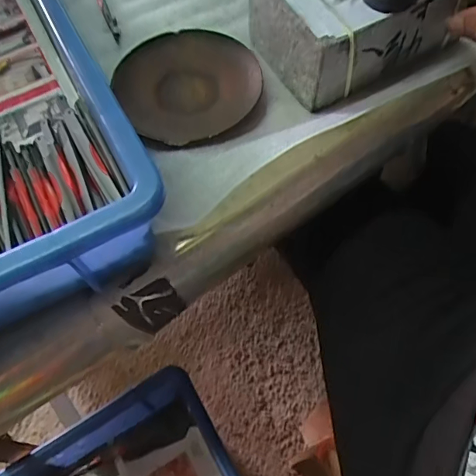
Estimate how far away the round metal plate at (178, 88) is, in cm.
35.5
